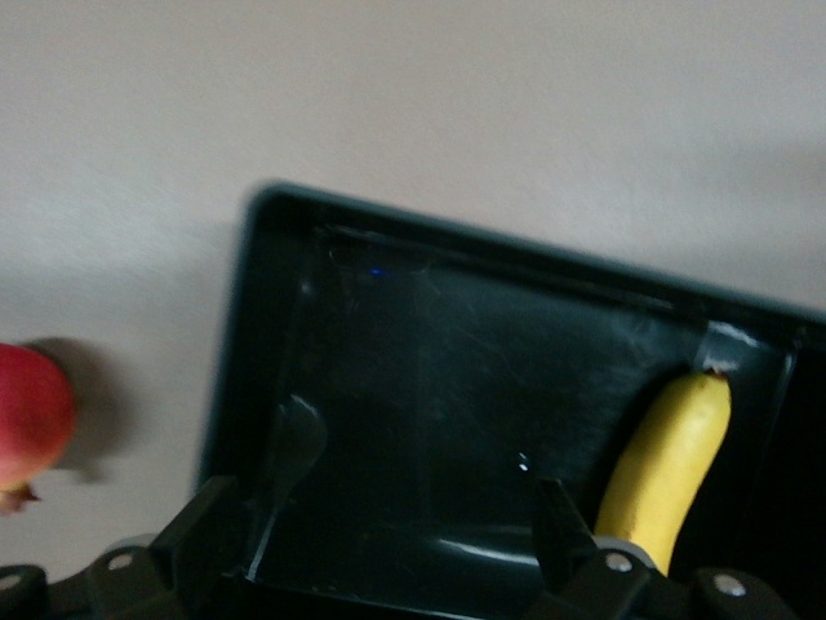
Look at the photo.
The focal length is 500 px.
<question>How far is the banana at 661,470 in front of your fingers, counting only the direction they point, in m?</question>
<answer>0.101 m.</answer>
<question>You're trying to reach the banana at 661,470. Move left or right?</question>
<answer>Right.</answer>
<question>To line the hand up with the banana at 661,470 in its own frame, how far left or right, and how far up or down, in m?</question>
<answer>0.142 m right, 0.030 m down.</answer>
